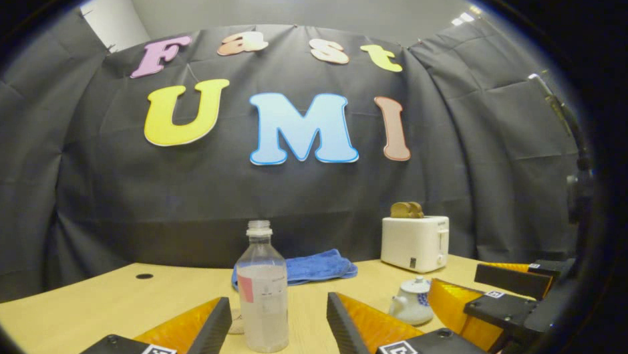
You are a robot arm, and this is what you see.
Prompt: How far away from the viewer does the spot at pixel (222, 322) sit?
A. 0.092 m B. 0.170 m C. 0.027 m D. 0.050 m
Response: A

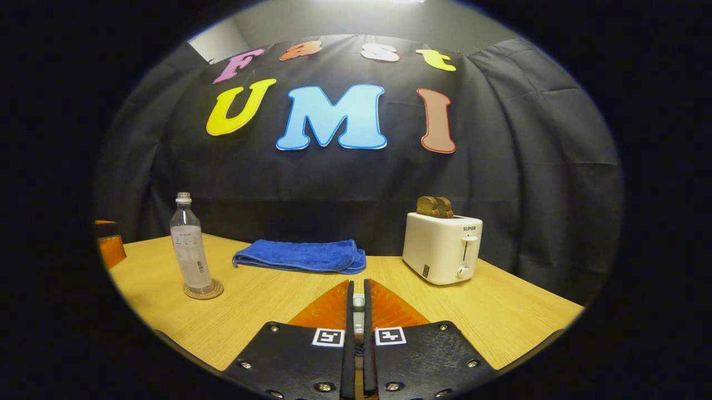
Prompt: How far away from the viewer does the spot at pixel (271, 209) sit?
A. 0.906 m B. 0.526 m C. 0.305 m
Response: B

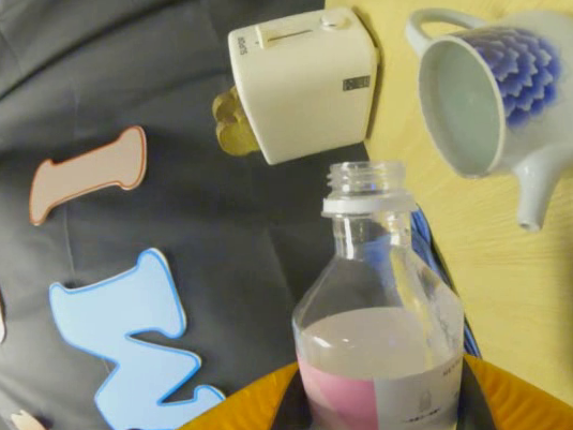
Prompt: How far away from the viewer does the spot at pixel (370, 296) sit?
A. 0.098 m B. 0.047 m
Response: A

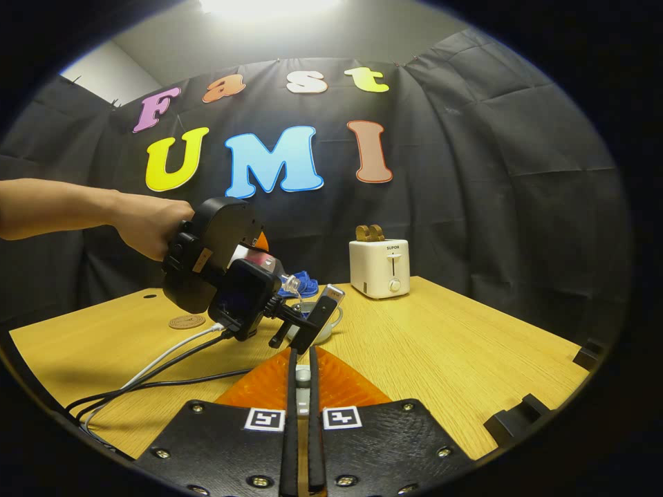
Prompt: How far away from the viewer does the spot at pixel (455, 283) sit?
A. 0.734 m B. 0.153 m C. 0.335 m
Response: A

